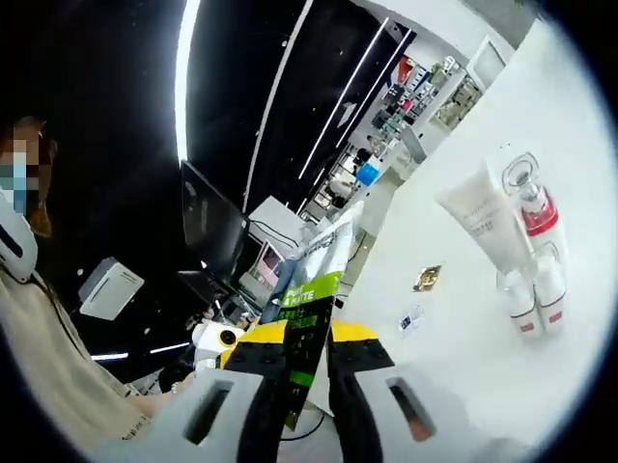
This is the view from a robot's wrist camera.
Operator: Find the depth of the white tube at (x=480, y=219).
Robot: around 13 centimeters
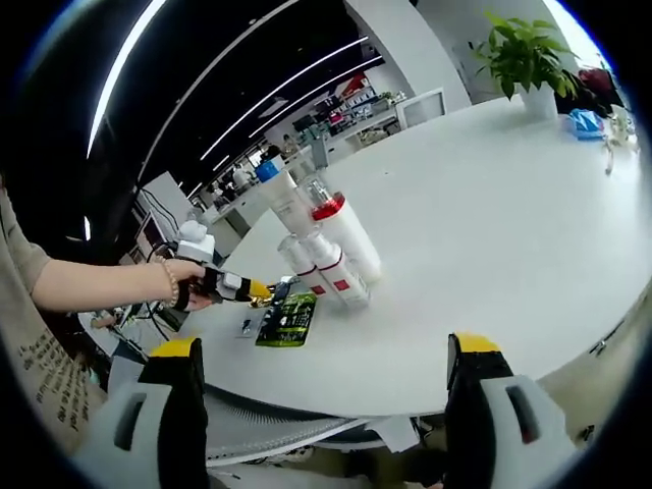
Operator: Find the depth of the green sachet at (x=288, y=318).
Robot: around 32 centimeters
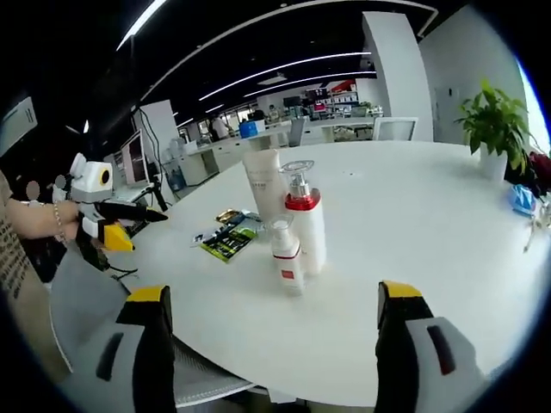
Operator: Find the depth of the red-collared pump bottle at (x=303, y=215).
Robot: around 21 centimeters
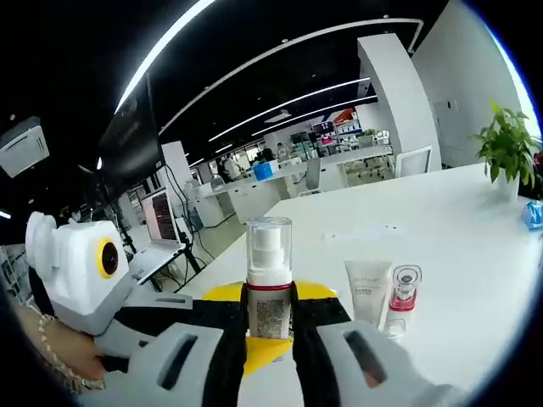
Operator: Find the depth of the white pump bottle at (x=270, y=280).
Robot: around 10 centimeters
